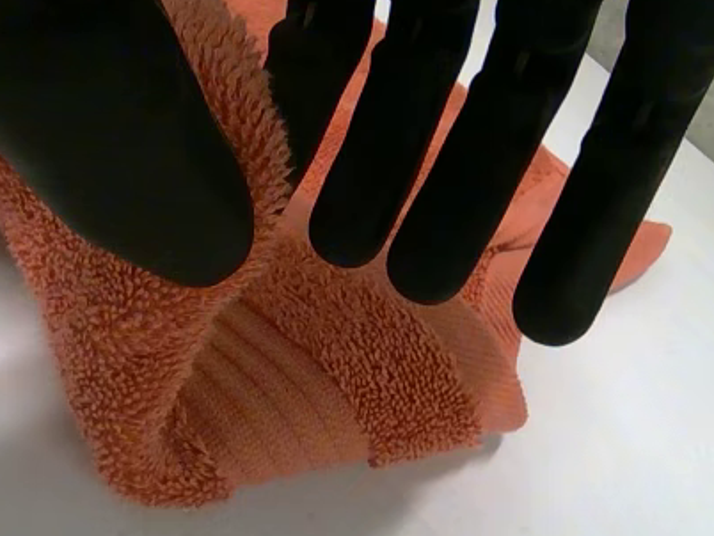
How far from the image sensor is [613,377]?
280 mm

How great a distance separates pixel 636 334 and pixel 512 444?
123 millimetres

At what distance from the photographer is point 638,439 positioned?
25.8 cm

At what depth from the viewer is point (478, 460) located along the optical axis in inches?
8.19

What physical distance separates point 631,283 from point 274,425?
9.40 inches

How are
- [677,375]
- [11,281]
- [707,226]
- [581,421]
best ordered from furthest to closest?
[707,226]
[677,375]
[581,421]
[11,281]

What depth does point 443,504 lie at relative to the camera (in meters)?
0.19

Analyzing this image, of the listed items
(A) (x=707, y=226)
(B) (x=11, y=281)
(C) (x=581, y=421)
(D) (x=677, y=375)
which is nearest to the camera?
(B) (x=11, y=281)

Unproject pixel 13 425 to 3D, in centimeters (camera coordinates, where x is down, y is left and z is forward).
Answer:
(3.3, 7.3, 14.4)

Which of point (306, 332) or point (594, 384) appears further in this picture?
point (594, 384)

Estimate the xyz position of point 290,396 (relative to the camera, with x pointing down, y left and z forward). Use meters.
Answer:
(0.031, 0.016, 0.168)

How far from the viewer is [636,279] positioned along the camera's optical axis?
0.35 m

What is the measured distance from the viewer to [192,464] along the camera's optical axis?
15.0cm

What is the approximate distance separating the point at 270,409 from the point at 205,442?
0.02m

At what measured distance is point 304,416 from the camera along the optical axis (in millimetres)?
168

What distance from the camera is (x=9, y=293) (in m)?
0.16

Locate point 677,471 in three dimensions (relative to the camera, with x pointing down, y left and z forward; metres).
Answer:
(0.076, -0.119, 0.256)

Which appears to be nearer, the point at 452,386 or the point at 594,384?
the point at 452,386

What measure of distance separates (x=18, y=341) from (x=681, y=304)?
1.047 feet

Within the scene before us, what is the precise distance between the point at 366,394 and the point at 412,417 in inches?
0.58

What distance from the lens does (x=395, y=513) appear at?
179 millimetres

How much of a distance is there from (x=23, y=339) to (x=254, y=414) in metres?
0.06
